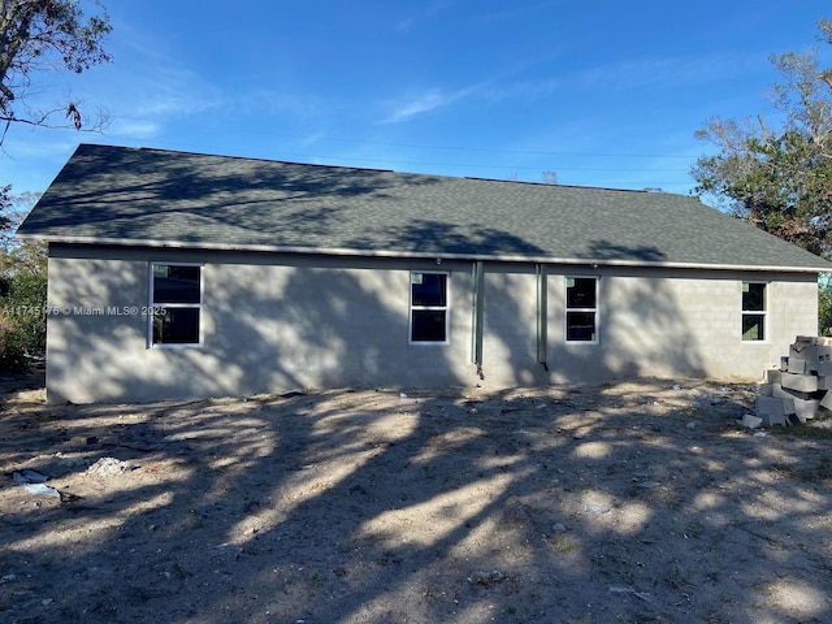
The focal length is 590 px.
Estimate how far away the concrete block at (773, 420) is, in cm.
870.3
